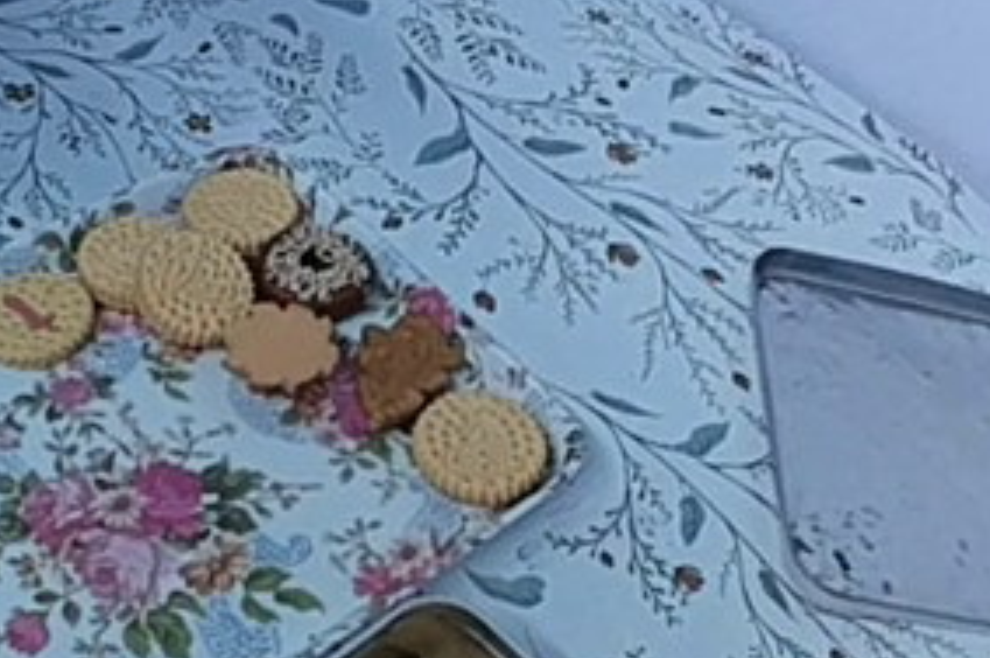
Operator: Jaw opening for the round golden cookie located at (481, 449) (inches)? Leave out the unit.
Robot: 1.9
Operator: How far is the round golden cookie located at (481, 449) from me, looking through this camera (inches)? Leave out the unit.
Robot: 16.5
